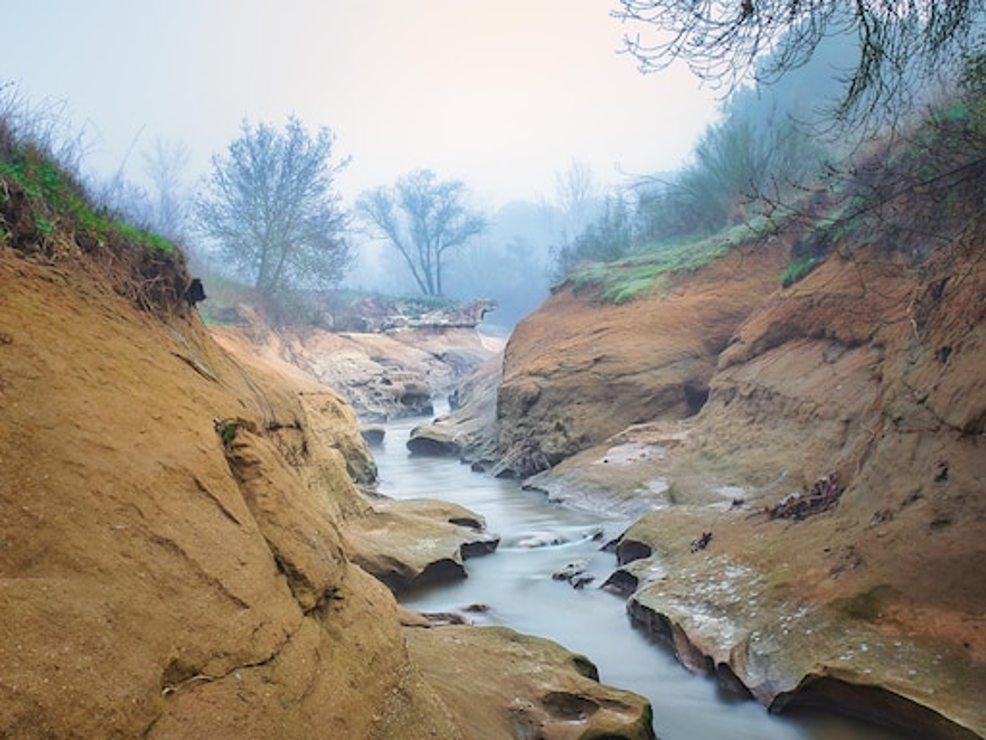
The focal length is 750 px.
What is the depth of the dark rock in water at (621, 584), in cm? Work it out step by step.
Edges: (607, 577), (636, 590)
Actual size ~ 29.5 cm
Size in the image = sqrt((636 - 607)**2 + (590 - 577)**2) = 32 px
Distance = focal length * actual size / size in the image = 750 * 29.5 / 32 = 691.4 cm
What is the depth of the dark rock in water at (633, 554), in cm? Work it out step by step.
Edges: (615, 552), (652, 552)
Actual size ~ 38.2 cm
Size in the image = 652 - 615 = 37 px
Distance = focal length * actual size / size in the image = 750 * 38.2 / 37 = 774.3 cm
